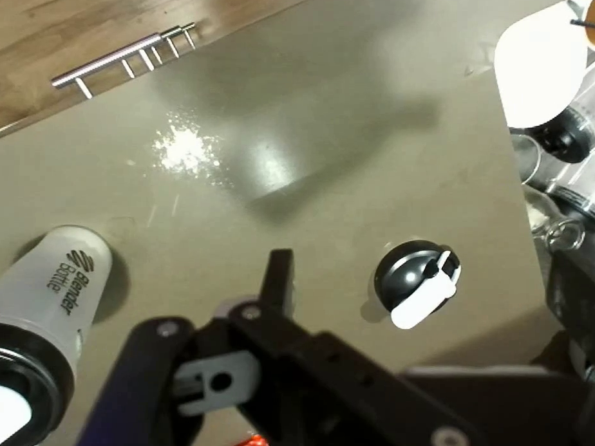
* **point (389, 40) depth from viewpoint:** 444 mm
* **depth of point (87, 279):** 420 mm
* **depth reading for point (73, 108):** 441 mm
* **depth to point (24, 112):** 1381 mm
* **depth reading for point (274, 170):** 481 mm
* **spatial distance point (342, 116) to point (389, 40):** 83 mm
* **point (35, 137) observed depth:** 447 mm
